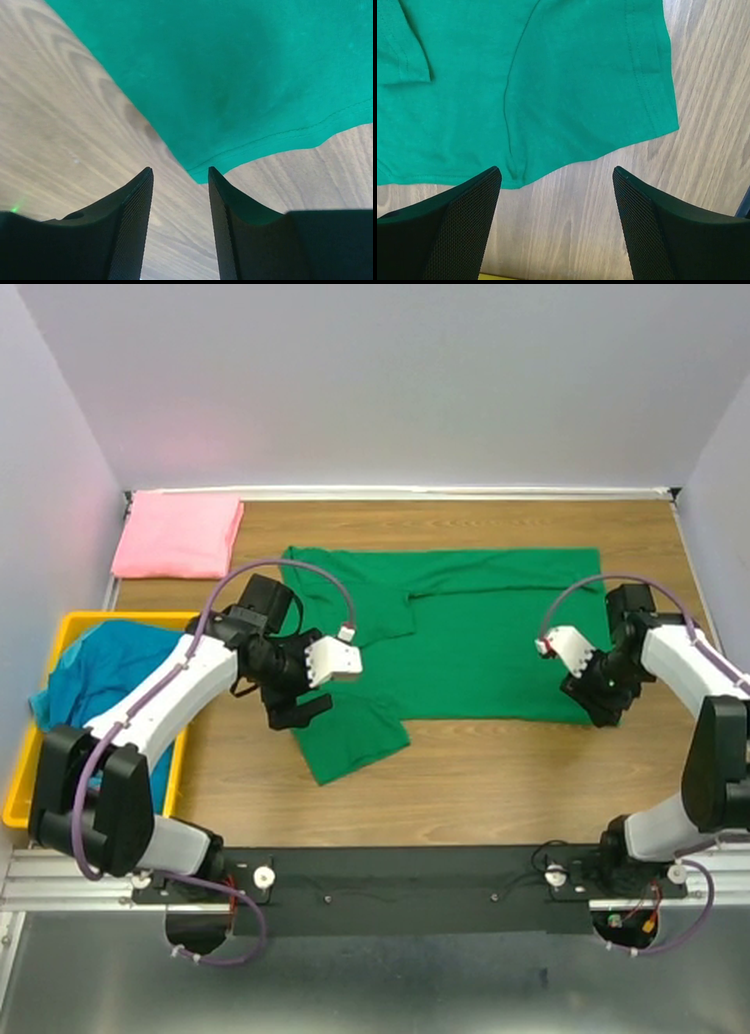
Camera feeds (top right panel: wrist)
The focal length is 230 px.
The Euclidean distance from the gripper fingertips to the sleeve at pixel (592, 88) is 9.4 cm.
